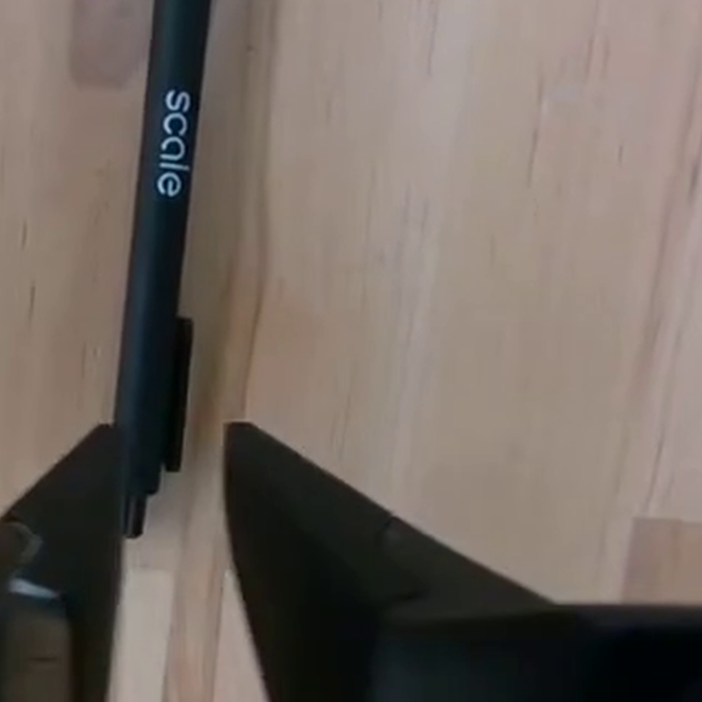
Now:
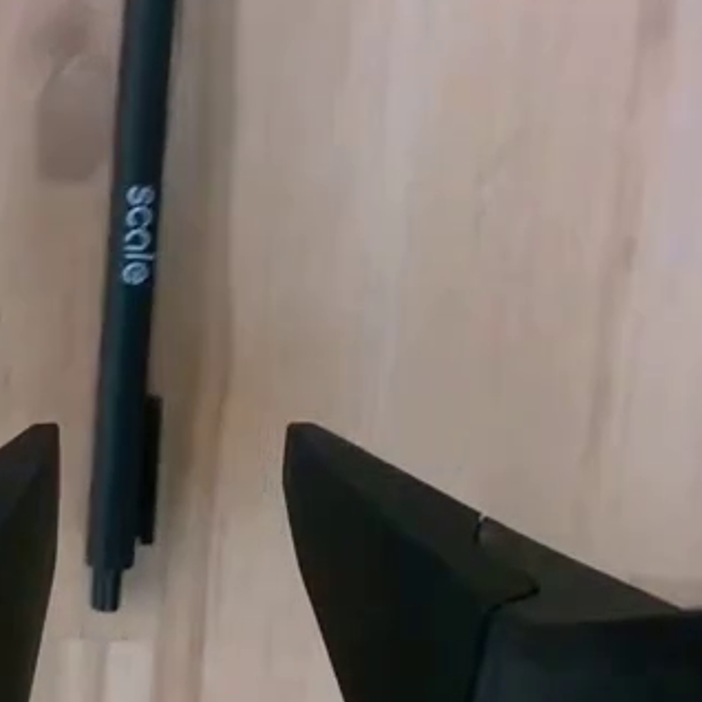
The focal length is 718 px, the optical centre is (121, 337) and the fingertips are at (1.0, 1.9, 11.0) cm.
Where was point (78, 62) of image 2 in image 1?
out of view
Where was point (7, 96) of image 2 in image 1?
out of view
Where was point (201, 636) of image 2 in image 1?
[221, 568]
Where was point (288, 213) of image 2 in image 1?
[331, 126]
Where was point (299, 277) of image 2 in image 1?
[339, 197]
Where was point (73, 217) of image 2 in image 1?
[106, 124]
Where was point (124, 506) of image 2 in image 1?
[150, 429]
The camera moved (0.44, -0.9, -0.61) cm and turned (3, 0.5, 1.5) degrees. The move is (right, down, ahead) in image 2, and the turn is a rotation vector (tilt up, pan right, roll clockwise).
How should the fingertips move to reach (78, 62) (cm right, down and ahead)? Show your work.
Match in image 1: out of view, so can't triangulate
Depth ~ 13.8 cm
Right of the camera = (x - centre x) * depth / focal length = (78 - 121) * 13.8 / 718 = -0.8 cm
Down from the camera = (y - centre y) * depth / focal length = (62 - 337) * 13.8 / 718 = -5.3 cm
Offset = (right, down, depth) - fingertips = (-0.8, -5.3, 13.8) - (1.0, 1.9, 11.0) = (-1.8, -7.2, 2.8) cm
Between the fingers? no
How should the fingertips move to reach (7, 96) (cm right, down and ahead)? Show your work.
Match in image 1: out of view, so can't triangulate
Depth ~ 13.8 cm
Right of the camera = (x - centre x) * depth / focal length = (7 - 121) * 13.8 / 718 = -2.2 cm
Down from the camera = (y - centre y) * depth / focal length = (96 - 337) * 13.8 / 718 = -4.6 cm
Offset = (right, down, depth) - fingertips = (-2.2, -4.6, 13.8) - (1.0, 1.9, 11.0) = (-3.2, -6.5, 2.8) cm
Between the fingers? no
